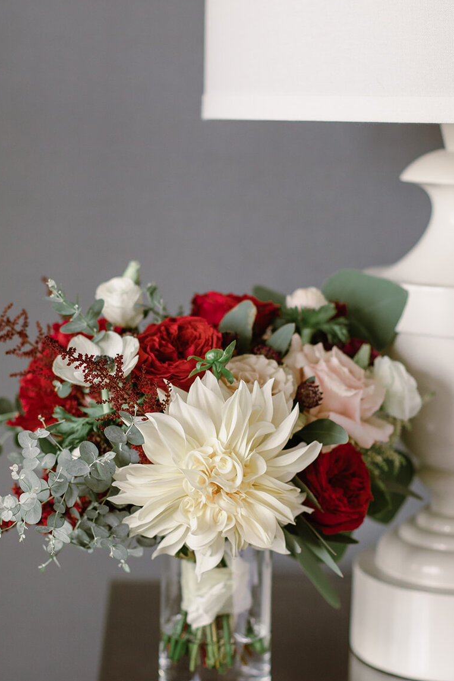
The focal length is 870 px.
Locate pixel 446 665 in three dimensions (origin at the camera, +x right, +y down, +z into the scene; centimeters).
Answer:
(21, 31, 81)

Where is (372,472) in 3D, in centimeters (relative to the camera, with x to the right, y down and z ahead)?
(14, 13, 83)

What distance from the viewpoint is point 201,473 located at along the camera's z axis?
606 mm

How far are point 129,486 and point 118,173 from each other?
552 millimetres

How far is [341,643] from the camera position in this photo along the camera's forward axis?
3.01 feet

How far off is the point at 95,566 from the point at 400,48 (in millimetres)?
776

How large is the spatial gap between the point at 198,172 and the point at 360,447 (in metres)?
0.48

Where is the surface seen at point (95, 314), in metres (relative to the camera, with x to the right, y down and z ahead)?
(-0.11, -0.02, 0.70)

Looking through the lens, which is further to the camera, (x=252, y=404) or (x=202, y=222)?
(x=202, y=222)

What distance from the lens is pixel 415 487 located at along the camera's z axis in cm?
112

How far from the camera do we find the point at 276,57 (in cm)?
68

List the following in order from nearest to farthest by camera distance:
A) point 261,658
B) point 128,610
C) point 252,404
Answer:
point 252,404 < point 261,658 < point 128,610

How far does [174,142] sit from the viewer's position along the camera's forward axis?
1.07 meters

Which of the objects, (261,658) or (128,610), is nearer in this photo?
(261,658)

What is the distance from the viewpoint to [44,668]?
1.15m

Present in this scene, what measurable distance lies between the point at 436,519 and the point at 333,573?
0.31 meters

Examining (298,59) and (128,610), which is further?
(128,610)

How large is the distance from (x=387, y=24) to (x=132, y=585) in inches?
28.6

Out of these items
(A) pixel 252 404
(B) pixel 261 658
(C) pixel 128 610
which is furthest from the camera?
(C) pixel 128 610

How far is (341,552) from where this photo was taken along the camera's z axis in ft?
2.51

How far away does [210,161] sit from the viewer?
3.54ft

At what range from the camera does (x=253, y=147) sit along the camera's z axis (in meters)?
1.08

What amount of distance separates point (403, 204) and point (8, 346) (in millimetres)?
530
